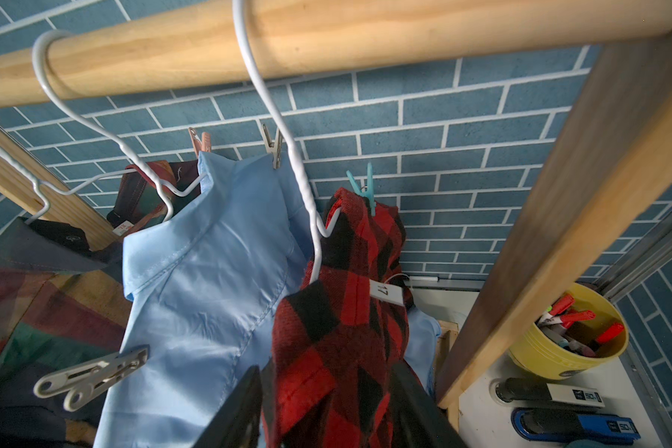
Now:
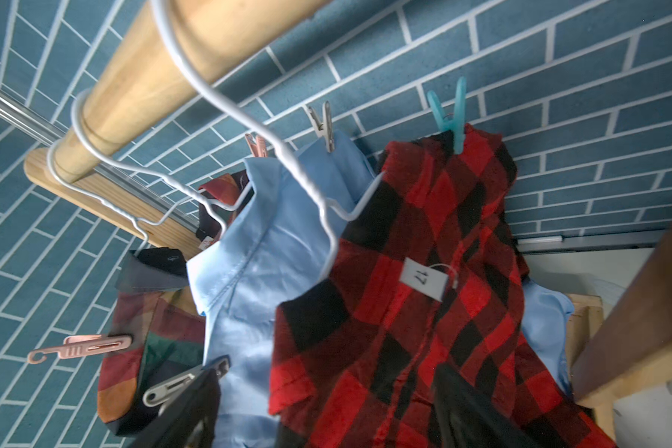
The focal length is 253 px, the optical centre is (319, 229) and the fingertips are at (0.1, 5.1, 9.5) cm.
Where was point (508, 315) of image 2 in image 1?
[402, 334]
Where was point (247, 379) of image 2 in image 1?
[165, 373]
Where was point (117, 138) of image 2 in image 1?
[85, 90]
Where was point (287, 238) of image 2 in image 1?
[229, 235]
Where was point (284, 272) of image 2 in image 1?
[221, 267]
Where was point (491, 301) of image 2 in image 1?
[393, 322]
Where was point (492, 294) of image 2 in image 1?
[392, 317]
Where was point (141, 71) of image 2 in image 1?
[171, 50]
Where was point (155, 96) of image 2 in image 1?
[172, 73]
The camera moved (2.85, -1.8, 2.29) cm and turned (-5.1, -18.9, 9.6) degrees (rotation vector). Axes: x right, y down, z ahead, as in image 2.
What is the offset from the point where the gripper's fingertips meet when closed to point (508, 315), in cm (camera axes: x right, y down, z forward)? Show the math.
In image 1: (402, 334)
Lens distortion: small, but non-square pixels can throw off triangulation
Depth by eye ≈ 26.2 cm
Right of the camera ≈ 19.6 cm
Down from the camera ≈ 8.2 cm
From the fingertips = (right, down, depth) − fingertips = (19.6, 8.2, 26.2) − (0.1, 5.1, 9.5) = (19.5, 3.1, 16.7) cm
Is that point where the fingertips would close? no
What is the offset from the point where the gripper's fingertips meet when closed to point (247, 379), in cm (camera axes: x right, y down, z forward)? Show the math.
In image 1: (165, 373)
Lens distortion: small
Corrected for the turn = (165, 373) rotated by (5.1, 18.9, -9.6) degrees = (286, 344)
Shift in x = 286 − 247 = 39 px
Pixels from centre = 286 − 319 = -33 px
Depth = (focal length × move right − pixels from centre × move ahead) / shift = (253 × 2.85 − (-33) × 2.29) / 39 = (721.05 − (-75.57)) / 39 = 796.62 / 39 = 20.4 cm
Right of the camera ≈ -5.8 cm
Down from the camera ≈ 11.2 cm
From the fingertips = (right, down, depth) − fingertips = (-5.8, 11.2, 20.4) − (0.1, 5.1, 9.5) = (-5.9, 6.1, 10.9) cm
Is that point where the fingertips would close? no
